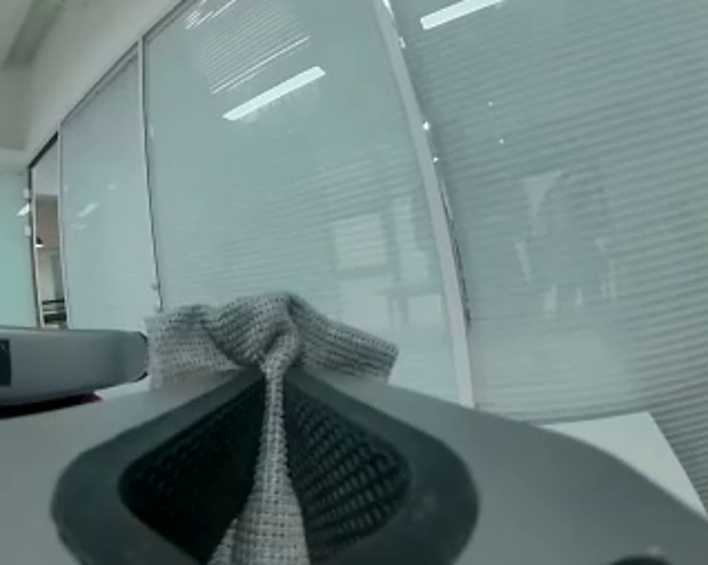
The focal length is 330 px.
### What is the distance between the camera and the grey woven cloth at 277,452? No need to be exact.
The grey woven cloth at 277,452 sits about 4 inches away.

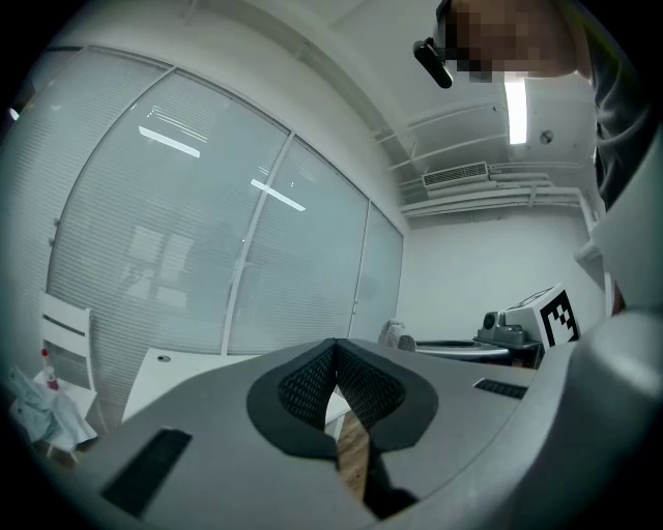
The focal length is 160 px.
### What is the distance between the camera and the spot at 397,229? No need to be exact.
The spot at 397,229 sits about 87 inches away.

